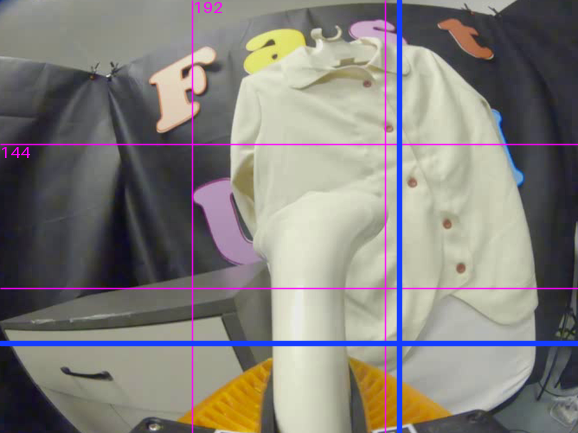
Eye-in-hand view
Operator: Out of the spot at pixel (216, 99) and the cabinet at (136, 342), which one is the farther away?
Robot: spot at pixel (216, 99)
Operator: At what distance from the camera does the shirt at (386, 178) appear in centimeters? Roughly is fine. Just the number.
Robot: 38
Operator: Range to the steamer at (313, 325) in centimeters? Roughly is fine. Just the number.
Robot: 11
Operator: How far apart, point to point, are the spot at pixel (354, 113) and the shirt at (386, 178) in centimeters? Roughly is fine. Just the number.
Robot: 13
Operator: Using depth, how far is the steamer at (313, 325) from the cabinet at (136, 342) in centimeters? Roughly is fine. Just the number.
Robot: 25
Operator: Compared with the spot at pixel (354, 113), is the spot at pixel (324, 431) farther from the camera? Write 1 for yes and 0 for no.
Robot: 0
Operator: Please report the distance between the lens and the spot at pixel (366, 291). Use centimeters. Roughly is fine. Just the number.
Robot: 35
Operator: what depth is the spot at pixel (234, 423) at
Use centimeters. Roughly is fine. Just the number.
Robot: 7
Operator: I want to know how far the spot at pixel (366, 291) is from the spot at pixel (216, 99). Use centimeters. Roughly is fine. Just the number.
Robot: 78
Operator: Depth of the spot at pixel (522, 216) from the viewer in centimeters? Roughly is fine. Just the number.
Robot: 33
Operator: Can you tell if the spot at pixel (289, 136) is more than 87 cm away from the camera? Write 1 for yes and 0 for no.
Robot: 0
